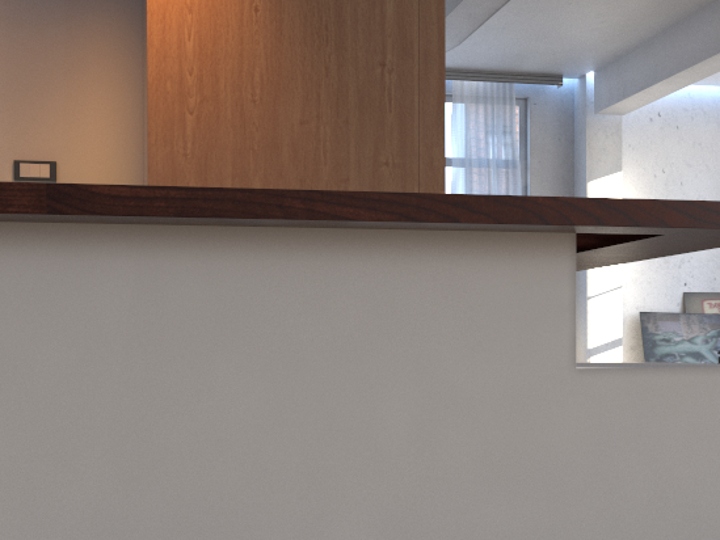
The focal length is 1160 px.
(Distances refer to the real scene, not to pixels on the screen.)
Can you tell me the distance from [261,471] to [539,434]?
0.52 m

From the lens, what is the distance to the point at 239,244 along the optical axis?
202 centimetres

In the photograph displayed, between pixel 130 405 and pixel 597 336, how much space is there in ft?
40.7

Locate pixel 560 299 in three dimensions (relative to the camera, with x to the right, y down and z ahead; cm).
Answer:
(37, 5, 214)

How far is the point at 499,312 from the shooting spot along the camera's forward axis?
2.11m

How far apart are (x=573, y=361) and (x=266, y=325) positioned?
0.57 m

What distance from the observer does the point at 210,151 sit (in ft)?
13.6

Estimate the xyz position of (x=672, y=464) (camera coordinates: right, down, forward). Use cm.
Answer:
(59, 37, 217)

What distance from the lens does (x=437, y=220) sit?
197 cm

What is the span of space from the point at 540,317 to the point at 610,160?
12352 mm

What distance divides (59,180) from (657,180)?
1122cm

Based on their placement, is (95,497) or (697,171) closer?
(95,497)

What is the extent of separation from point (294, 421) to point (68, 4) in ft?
10.1

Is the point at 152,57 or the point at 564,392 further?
the point at 152,57

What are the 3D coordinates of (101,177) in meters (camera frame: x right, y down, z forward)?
(-1.01, -0.36, 4.60)

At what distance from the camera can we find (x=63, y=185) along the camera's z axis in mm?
1852

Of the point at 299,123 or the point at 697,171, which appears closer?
the point at 299,123

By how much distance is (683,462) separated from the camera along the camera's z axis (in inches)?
85.5

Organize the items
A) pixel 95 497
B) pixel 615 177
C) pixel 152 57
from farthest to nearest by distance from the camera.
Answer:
1. pixel 615 177
2. pixel 152 57
3. pixel 95 497

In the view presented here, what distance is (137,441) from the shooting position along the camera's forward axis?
1.97 m

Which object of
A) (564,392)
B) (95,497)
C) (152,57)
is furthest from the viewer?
(152,57)

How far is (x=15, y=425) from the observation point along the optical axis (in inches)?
75.9

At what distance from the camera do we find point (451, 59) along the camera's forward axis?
13392mm
